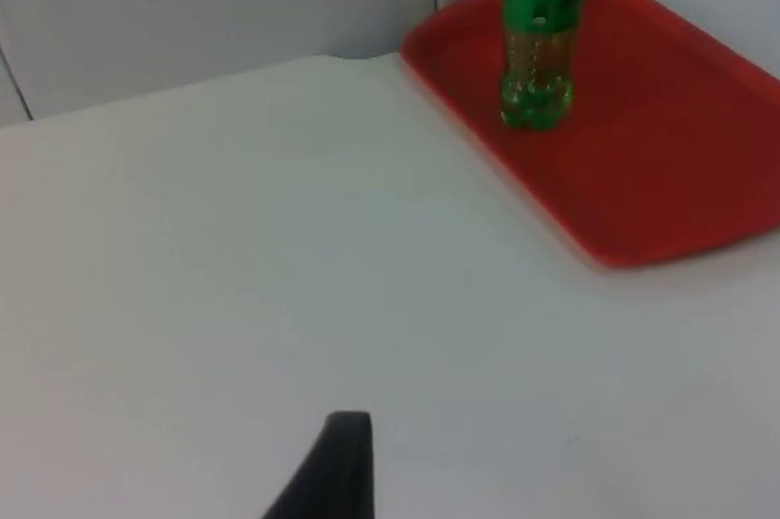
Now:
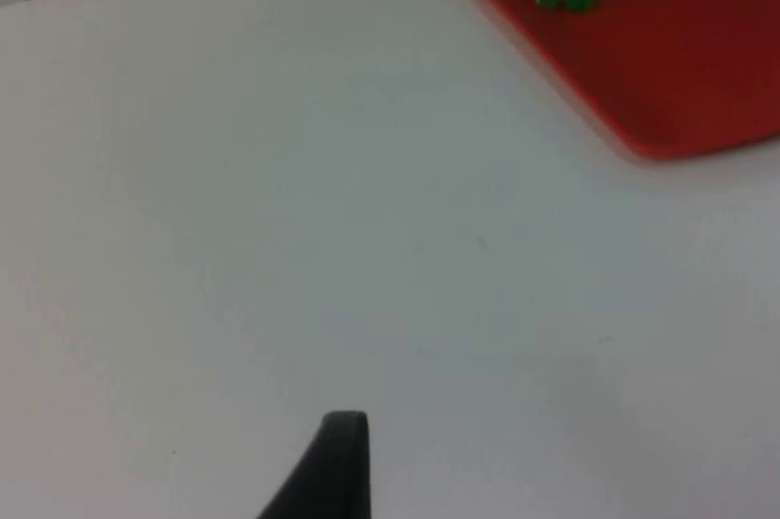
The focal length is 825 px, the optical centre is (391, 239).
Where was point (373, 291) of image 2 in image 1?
[354, 395]
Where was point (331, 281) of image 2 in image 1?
[315, 385]
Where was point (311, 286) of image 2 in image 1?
[295, 391]
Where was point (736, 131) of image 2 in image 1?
[687, 242]
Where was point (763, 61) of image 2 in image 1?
[711, 176]
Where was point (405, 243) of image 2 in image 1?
[384, 348]
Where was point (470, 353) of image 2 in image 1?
[446, 455]
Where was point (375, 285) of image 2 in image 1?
[357, 389]
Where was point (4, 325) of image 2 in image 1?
[3, 433]
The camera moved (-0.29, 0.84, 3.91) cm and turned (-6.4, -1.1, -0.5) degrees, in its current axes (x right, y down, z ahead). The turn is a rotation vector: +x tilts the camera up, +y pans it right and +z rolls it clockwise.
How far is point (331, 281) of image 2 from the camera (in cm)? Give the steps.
Match in image 1: (315, 385)
Lens distortion: small
Corrected for the turn = (315, 385) rotated by (6.4, 1.1, 0.5) degrees = (331, 291)
Shift in y = 291 - 281 = 10 px
Pixels from centre = 291 - 239 = 52 px
Depth = (focal length * move down - pixels from centre * move ahead) / shift = (825 * 0.84 - 52 * 3.91) / 10 = (693 - 203.32) / 10 = 489.68 / 10 = 49.0 cm
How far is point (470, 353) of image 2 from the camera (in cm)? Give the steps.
Match in image 1: (446, 455)
Lens distortion: small
Corrected for the turn = (446, 455) rotated by (6.4, 1.1, 0.5) degrees = (459, 360)
Shift in x = 459 - 470 = -11 px
Pixels from centre = 459 - 391 = 68 px
Depth = (focal length * move right - pixels from centre * move ahead) / shift = (825 * (-0.29) - 68 * 3.91) / (-11) = (-239.25 - 265.88) / (-11) = -505.13 / (-11) = 45.9 cm
